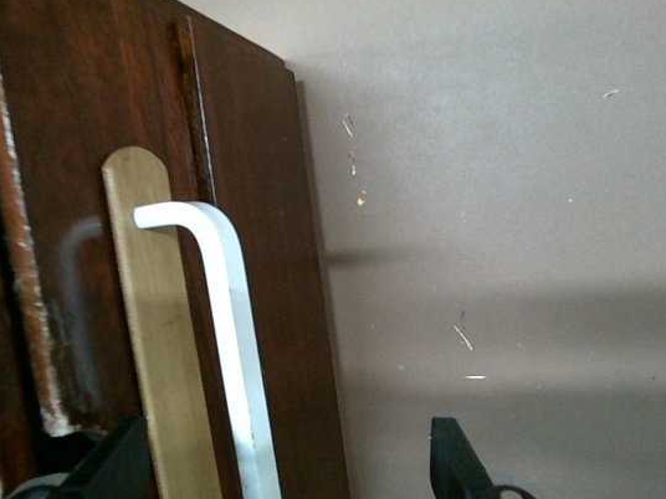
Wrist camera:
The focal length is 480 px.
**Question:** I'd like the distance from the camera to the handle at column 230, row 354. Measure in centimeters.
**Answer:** 15.2 cm.

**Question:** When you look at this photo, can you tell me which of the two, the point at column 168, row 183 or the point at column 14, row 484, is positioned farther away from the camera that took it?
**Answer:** The point at column 168, row 183.

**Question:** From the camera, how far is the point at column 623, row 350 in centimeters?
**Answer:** 25.5 cm.

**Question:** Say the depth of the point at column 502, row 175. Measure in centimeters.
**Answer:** 26.5 cm.

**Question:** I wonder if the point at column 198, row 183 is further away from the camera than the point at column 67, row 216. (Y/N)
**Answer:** Y.

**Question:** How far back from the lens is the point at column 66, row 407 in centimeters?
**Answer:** 13.2 cm.

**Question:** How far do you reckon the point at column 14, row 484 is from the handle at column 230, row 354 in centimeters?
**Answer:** 6.5 cm.

